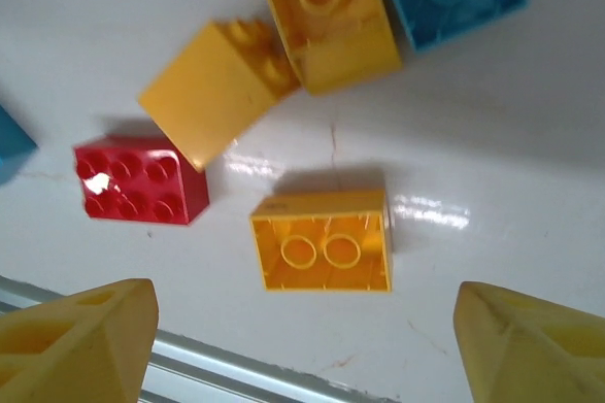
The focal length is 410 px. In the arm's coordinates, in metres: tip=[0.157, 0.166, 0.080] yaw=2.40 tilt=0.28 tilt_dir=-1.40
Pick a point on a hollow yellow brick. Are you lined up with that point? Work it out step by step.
Hollow yellow brick: at (317, 240)
Going straight down, the gripper lands at: (339, 211)
Offset right in the picture ~ -0.008 m
Offset up in the picture ~ -0.014 m
Picture right, in the arm's axes = (cos(yaw), sin(yaw)) = (cos(2.40), sin(2.40)) = (-0.737, 0.675)
Picture up, in the arm's axes = (-sin(yaw), cos(yaw)) = (-0.675, -0.737)
Move = offset right * picture right + offset up * picture up = -0.008 * (-0.737, 0.675) + (-0.014) * (-0.675, -0.737) = (0.015, 0.005) m
New position = tip + move = (0.157, 0.166) + (0.015, 0.005) = (0.172, 0.171) m
Length of the move = sqrt(0.015**2 + 0.005**2) = 0.016 m
Lined up (within 0.02 m)? 0.016 < 0.02, so yes
